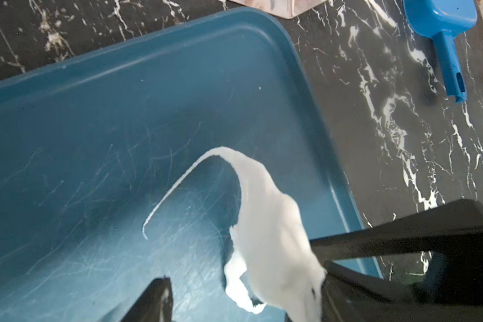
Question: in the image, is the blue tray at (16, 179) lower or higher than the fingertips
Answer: The blue tray at (16, 179) is higher in the image.

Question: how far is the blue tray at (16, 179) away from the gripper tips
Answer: The fingertips are 113 mm from the blue tray at (16, 179).

